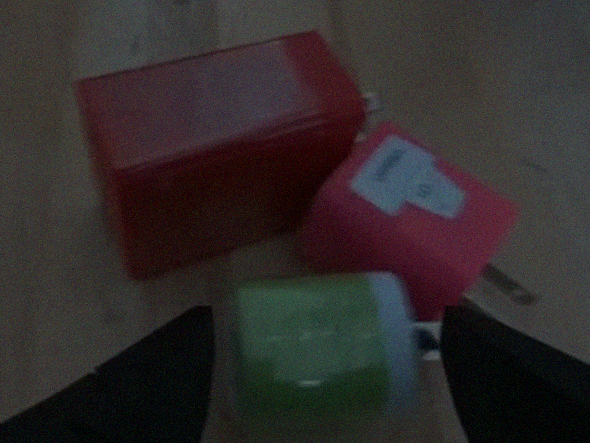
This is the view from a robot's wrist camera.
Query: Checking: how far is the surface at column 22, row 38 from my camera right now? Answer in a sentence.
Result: Along the camera's viewing axis, the surface at column 22, row 38 is 0.164 m out.
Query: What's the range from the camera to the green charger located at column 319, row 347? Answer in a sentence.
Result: The z-distance from the camera to the green charger located at column 319, row 347 is 0.097 m.
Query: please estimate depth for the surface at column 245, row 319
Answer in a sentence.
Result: From where the picture was taken, the surface at column 245, row 319 is about 0.098 m away.
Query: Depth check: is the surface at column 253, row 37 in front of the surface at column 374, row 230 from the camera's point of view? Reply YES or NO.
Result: NO
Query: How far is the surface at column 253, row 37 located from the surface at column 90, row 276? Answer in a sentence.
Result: Taking depth into account, the surface at column 253, row 37 and the surface at column 90, row 276 are 0.102 m apart.
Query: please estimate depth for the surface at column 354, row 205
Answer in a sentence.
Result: The distance from the camera to the surface at column 354, row 205 is 0.114 m.
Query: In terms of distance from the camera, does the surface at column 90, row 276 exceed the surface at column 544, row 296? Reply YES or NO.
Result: NO
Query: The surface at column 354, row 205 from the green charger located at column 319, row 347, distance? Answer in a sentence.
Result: A straight line from the surface at column 354, row 205 to the green charger located at column 319, row 347 would be 0.032 m long.
